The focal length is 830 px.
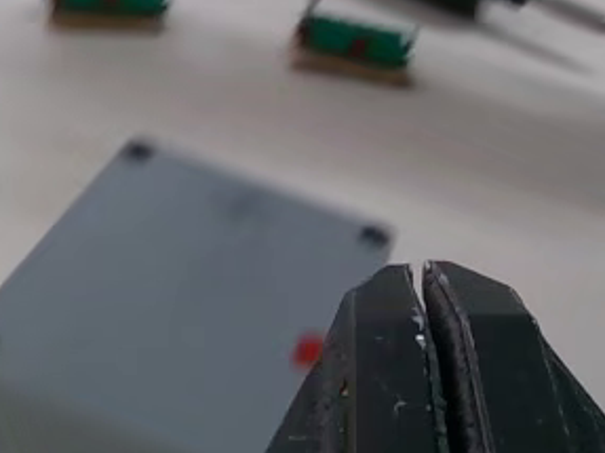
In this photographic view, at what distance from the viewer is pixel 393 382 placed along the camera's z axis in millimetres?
70

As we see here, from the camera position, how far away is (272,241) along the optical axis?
18.8 centimetres

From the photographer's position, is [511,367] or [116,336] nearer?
[511,367]

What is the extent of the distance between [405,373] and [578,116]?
291 millimetres

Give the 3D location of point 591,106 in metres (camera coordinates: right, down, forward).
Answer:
(0.121, -0.051, 0.343)

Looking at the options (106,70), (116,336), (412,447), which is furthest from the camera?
(106,70)

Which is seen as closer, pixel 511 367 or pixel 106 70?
pixel 511 367

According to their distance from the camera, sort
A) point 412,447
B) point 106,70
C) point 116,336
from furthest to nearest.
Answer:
point 106,70 → point 116,336 → point 412,447

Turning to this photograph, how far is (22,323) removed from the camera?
0.162 metres

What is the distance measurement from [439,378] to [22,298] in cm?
11.5

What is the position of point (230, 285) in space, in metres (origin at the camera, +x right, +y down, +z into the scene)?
(-0.015, 0.012, 0.177)

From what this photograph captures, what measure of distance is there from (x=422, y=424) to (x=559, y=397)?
0.040ft

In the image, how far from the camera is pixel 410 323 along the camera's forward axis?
7.7 centimetres

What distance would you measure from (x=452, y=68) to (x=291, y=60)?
0.225ft

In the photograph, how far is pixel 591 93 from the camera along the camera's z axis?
0.349m

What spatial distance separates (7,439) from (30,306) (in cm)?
2.6

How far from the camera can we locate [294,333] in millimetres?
171

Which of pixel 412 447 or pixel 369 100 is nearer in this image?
pixel 412 447

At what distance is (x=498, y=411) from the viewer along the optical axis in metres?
0.066

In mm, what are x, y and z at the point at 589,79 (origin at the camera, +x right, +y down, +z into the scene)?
(125, -65, 357)

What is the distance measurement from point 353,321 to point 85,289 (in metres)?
0.103

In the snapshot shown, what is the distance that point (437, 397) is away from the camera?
0.070 m

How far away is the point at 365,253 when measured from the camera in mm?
190
